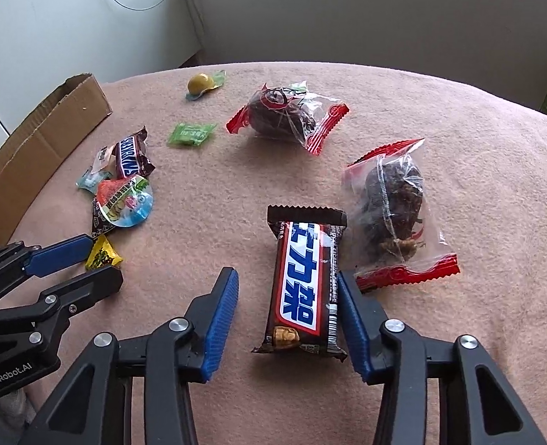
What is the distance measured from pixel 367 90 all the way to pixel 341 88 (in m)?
0.02

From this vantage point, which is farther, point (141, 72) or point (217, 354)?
point (141, 72)

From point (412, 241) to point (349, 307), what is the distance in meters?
0.05

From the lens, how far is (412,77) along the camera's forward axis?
0.21 metres

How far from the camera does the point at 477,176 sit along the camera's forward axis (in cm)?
13.9

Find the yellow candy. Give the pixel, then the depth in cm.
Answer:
[103,255], 15.0 cm

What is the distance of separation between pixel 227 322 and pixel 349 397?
6.3 cm

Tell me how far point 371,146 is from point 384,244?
0.283 feet

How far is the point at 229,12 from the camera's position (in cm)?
55.7

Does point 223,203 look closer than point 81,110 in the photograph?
Yes

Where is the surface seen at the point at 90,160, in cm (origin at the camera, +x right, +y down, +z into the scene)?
(-20.3, -6.4, 22.9)

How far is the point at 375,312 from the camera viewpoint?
8.3 cm

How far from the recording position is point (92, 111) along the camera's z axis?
0.26 m

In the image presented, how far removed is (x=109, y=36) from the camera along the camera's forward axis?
1.288ft

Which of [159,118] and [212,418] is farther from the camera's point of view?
[159,118]

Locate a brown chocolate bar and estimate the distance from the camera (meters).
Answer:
(306,280), 0.106 meters

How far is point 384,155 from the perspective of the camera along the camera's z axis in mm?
130

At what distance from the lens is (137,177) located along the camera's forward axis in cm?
17.1

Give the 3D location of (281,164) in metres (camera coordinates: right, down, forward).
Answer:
(0.006, -0.039, 0.173)
